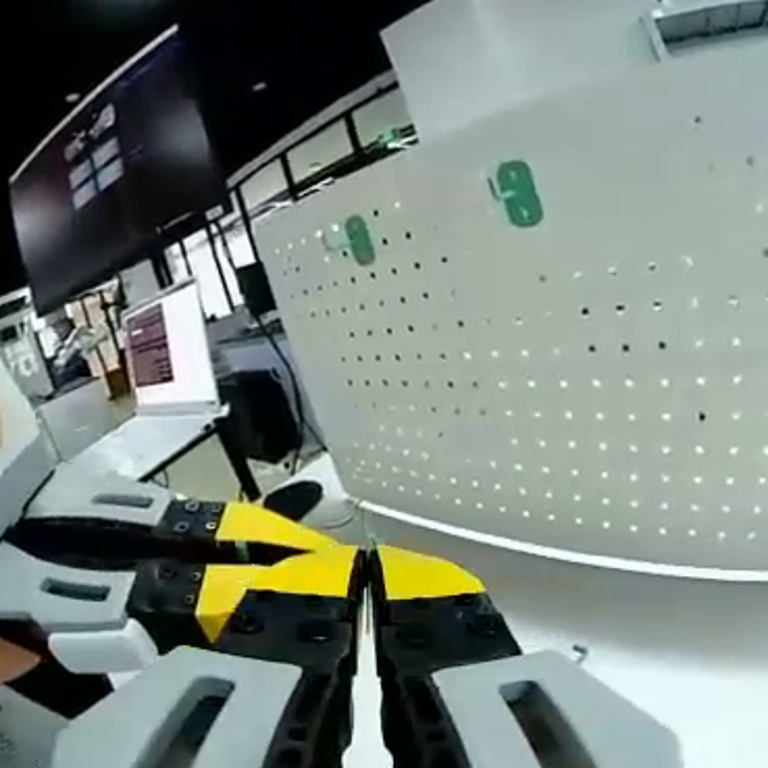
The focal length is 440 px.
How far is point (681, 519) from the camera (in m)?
0.247
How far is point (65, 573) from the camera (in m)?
0.100
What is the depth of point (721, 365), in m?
0.203
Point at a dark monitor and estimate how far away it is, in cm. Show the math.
Location: (254, 286)
Endpoints: (246, 266), (265, 312)
Apparent span = √((265 − 246)² + (312 − 266)²) = 50 px
Physical span ≈ 33.4 cm
Depth = focal length × physical span ÷ apparent span = 440 × 33.4 ÷ 50 = 293.9 cm
